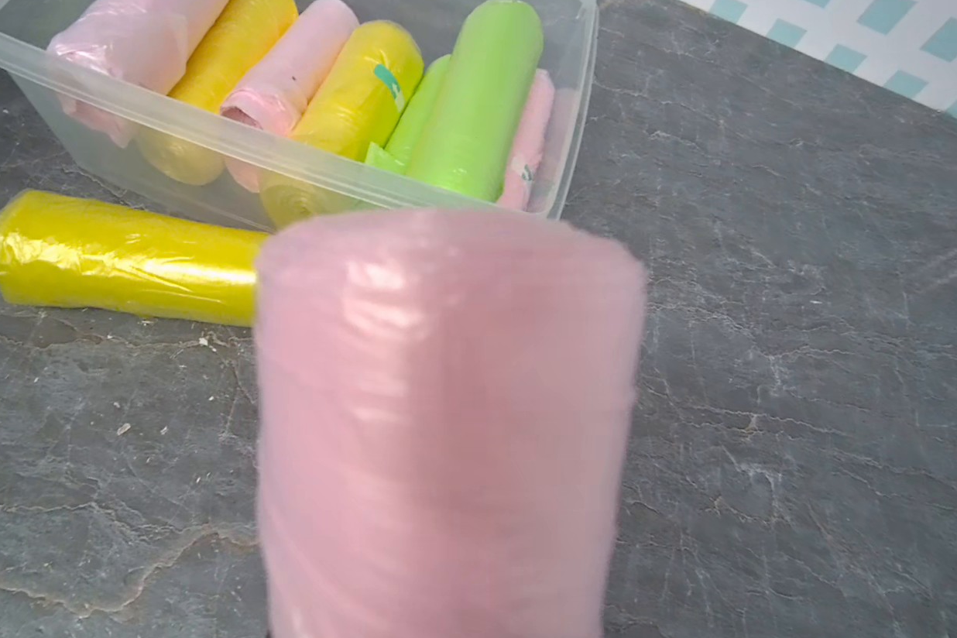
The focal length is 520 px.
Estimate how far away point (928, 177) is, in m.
0.443
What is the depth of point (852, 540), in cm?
28.7
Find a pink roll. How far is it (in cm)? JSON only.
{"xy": [135, 37], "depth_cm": 26.1}
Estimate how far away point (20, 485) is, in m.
0.242
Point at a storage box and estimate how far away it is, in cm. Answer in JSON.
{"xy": [26, 5], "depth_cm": 26.0}
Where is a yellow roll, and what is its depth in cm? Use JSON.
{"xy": [72, 254], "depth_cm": 25.1}
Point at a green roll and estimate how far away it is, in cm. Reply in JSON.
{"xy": [460, 157], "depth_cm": 25.5}
